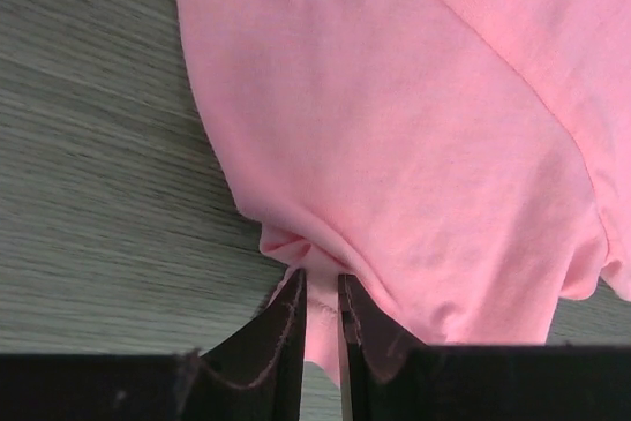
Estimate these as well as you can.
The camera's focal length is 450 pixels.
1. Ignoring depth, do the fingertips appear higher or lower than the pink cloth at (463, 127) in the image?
The fingertips are lower in the image.
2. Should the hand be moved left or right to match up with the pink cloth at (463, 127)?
In the photo, the pink cloth at (463, 127) is found to the right of the gripper.
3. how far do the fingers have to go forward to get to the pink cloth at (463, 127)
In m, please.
The pink cloth at (463, 127) lies ahead of the gripper tips, along the gripper axis, by 0.037m.
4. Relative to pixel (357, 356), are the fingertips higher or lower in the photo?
In the photo, the fingertips appear higher than pixel (357, 356).
